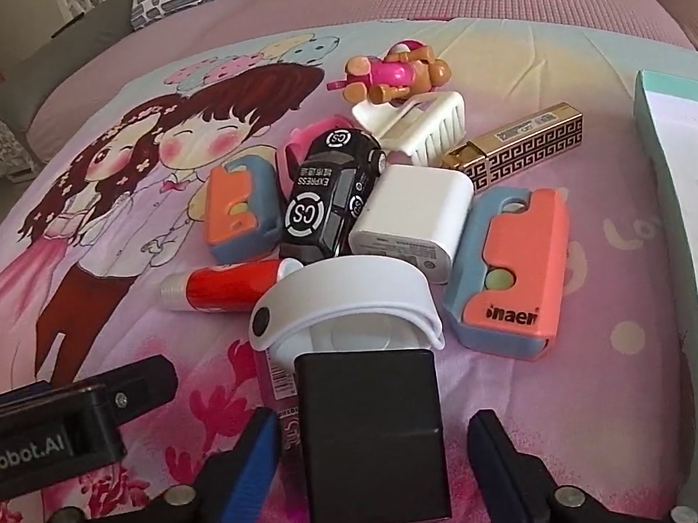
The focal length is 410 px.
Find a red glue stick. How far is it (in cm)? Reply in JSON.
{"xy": [230, 286], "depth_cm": 16.3}
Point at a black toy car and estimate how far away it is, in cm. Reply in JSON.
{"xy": [326, 195], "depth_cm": 16.2}
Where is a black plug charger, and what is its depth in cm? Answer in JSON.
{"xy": [372, 438], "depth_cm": 10.9}
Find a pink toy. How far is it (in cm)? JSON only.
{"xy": [395, 75], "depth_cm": 19.6}
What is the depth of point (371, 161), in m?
0.178
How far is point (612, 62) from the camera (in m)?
0.224
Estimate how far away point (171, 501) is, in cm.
7.3
